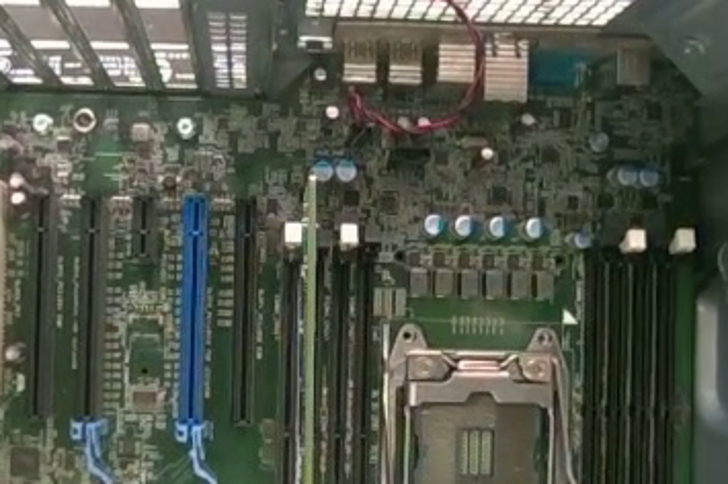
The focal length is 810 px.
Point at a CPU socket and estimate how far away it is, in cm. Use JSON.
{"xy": [478, 480], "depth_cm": 32.9}
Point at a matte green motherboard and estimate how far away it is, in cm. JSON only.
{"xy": [228, 450], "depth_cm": 33.0}
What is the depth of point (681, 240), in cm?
31.7
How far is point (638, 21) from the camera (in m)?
0.293
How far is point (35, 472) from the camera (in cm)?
32.8
